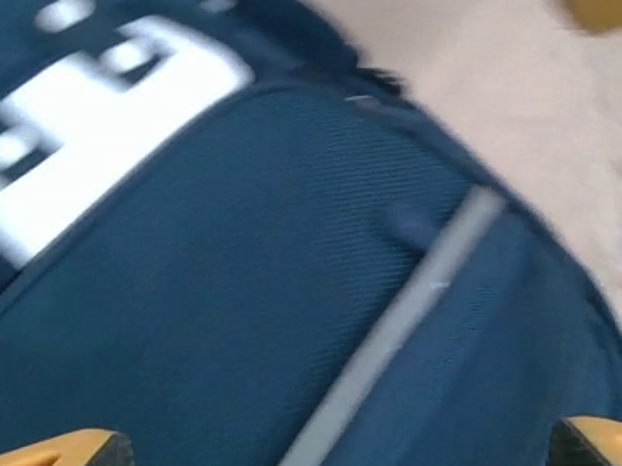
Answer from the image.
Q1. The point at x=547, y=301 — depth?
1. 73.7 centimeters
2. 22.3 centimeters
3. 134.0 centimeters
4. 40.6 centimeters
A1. 2.

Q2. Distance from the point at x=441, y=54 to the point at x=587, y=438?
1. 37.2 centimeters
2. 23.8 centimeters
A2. 1.

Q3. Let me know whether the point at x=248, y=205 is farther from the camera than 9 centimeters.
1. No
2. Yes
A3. 2.

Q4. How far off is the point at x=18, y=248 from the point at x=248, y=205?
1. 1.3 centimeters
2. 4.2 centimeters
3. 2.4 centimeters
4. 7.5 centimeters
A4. 4.

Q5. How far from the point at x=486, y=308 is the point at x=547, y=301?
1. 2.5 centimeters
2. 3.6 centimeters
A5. 1.

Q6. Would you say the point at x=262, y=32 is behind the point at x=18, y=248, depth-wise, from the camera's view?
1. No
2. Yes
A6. 2.

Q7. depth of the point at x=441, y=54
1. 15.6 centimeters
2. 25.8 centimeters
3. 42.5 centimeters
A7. 3.

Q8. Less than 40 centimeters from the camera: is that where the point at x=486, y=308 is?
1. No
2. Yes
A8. 2.

